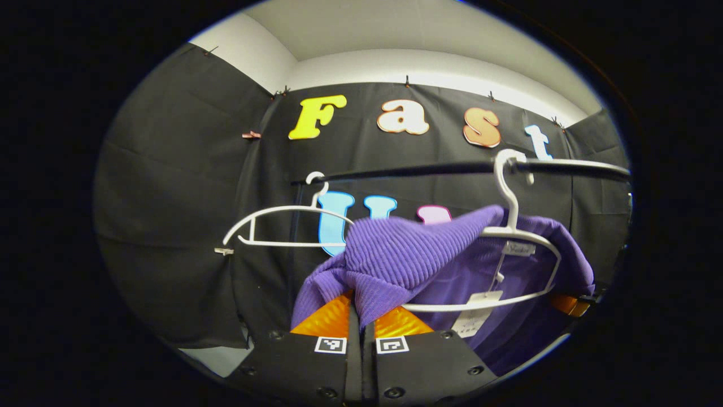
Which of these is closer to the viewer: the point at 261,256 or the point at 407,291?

Looking at the point at 261,256 and the point at 407,291, the camera sits closer to the point at 407,291.

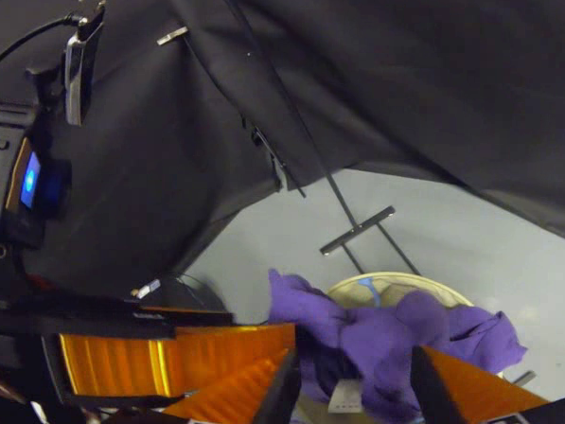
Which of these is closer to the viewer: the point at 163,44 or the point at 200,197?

Looking at the point at 163,44 and the point at 200,197, the camera sits closer to the point at 163,44.

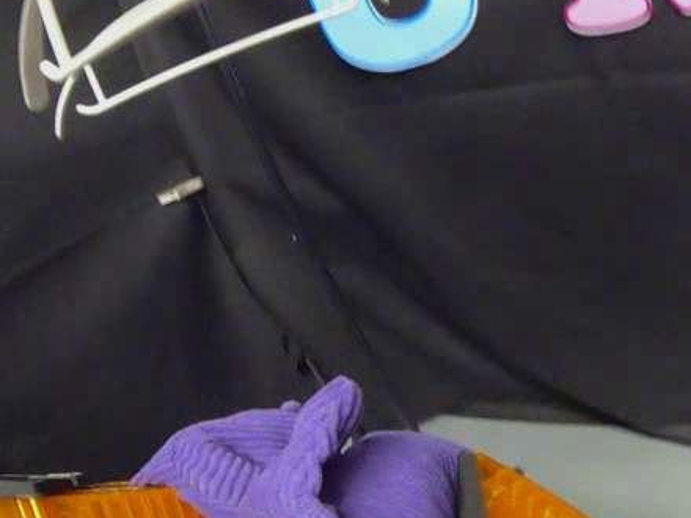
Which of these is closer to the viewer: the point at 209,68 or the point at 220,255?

Looking at the point at 209,68 and the point at 220,255, the camera sits closer to the point at 209,68.

